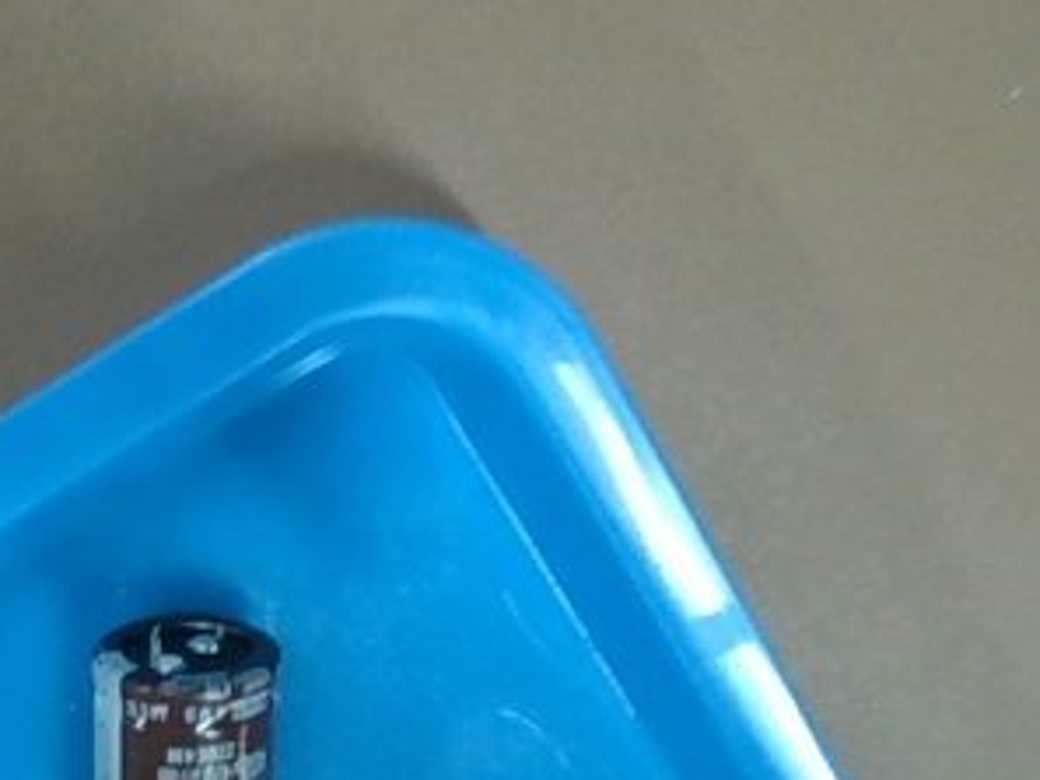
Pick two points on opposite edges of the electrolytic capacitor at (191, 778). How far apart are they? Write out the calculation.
True size ≈ 2.7 cm
Edges: (99, 778), (271, 778)
Apparent size = 271 - 99 = 172 px
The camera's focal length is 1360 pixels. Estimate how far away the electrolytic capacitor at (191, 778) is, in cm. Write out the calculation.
Depth = focal length × true size / apparent size = 1360 × 2.7 / 172 = 21.3 cm
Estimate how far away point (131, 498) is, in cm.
22.7
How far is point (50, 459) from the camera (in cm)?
19.3
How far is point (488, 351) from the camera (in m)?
0.20
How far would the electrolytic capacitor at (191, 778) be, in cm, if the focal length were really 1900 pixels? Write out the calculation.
Depth = focal length × true size / apparent size = 1900 × 2.7 / 172 = 29.8 cm
